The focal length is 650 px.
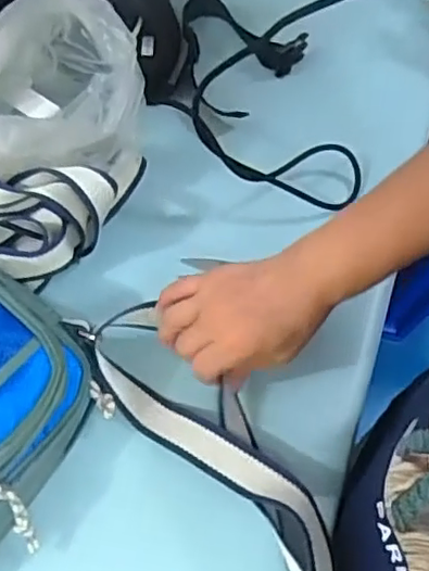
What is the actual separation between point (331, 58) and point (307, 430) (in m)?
0.365

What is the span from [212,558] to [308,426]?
0.391ft

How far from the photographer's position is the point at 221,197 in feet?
1.885

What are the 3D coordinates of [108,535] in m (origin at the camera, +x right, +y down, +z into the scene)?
(-0.076, 0.178, 0.454)

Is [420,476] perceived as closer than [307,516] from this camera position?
Yes

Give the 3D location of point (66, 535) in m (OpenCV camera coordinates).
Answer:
(-0.105, 0.178, 0.451)

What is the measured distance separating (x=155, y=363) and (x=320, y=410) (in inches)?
5.16

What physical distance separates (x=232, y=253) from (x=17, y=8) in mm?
257

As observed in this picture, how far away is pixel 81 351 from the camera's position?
0.464 metres

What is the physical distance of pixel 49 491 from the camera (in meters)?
0.459

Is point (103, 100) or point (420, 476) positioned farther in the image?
point (103, 100)

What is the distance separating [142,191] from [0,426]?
0.255 metres

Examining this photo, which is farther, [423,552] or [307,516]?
[307,516]

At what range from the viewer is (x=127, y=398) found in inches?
18.86

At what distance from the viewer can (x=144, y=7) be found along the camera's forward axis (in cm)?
60.4

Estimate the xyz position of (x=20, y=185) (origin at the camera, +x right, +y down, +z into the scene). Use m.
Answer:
(-0.150, -0.077, 0.498)

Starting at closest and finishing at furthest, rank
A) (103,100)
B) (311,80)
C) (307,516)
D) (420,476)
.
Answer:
(420,476)
(307,516)
(103,100)
(311,80)

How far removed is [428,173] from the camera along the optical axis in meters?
0.398

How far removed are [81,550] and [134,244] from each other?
0.812 feet

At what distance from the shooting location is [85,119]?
49.7 cm

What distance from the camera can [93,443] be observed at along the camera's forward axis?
468mm

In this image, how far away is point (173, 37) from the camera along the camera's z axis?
0.619 m

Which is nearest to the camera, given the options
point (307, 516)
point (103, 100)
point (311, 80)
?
point (307, 516)
